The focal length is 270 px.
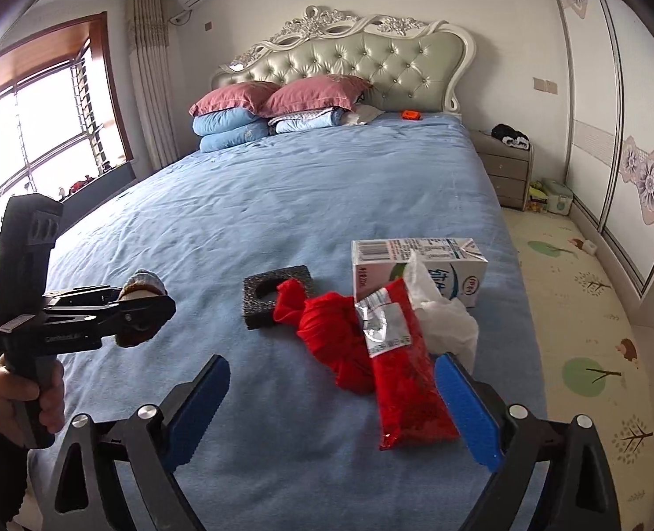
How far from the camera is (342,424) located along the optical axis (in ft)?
0.50

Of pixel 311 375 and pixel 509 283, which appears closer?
pixel 311 375

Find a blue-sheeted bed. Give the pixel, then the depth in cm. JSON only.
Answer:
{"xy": [288, 198], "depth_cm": 49.4}

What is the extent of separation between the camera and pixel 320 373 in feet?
0.61

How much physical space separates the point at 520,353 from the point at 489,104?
1.91 metres

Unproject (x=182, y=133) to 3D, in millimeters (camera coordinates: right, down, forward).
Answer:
(-1351, -1260, 2051)

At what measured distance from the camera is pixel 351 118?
4.378ft

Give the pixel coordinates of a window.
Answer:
[42,132]

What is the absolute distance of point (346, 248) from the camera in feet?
1.05

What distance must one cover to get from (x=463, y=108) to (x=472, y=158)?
126.9 centimetres

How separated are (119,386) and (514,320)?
0.38 m

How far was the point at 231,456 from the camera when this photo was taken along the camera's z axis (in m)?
0.13

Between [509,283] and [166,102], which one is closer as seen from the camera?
[509,283]

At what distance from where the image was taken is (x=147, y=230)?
0.54 m

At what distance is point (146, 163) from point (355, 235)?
2.37m

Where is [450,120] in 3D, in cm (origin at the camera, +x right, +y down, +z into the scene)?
(66.0, -79.6, 119.9)

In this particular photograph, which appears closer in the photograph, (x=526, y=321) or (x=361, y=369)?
(x=361, y=369)

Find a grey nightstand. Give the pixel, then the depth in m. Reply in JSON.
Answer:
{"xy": [508, 174], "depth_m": 1.293}

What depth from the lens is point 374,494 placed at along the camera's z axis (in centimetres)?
10.9

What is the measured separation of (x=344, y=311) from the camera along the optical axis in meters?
0.18
